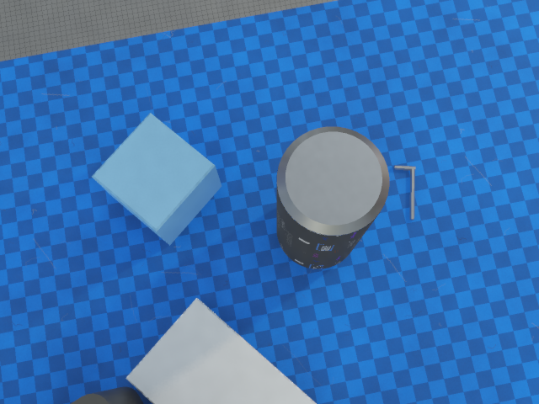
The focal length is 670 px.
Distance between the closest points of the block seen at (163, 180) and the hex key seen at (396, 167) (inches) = 4.6
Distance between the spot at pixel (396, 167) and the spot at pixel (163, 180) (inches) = 6.1
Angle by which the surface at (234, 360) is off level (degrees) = 0
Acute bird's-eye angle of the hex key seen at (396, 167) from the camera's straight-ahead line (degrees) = 6
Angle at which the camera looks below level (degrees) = 77
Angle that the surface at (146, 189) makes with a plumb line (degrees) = 90
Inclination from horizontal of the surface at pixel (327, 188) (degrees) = 0
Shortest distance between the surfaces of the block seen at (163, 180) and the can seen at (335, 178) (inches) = 1.7
